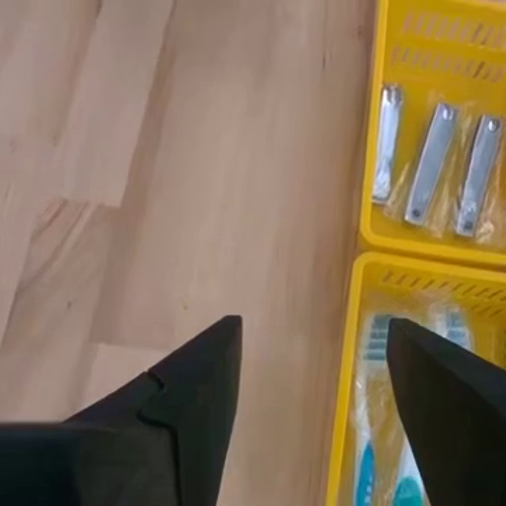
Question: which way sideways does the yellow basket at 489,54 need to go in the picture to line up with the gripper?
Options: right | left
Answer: left

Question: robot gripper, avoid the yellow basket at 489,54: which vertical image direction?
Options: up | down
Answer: down

